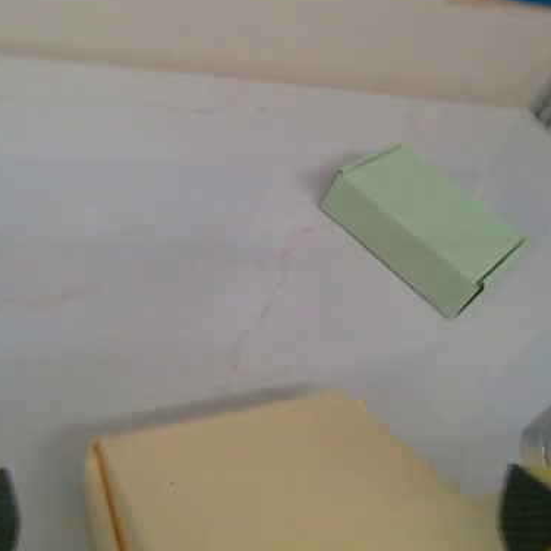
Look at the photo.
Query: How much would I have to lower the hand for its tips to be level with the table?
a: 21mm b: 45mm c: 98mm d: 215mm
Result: d: 215mm
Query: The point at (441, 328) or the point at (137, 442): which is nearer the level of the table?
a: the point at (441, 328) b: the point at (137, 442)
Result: a: the point at (441, 328)
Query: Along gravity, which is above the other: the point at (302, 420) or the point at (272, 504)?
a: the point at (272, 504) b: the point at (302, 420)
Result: a: the point at (272, 504)
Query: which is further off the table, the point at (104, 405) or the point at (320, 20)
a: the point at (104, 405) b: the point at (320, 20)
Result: b: the point at (320, 20)
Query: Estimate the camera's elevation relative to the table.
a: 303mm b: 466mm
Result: a: 303mm
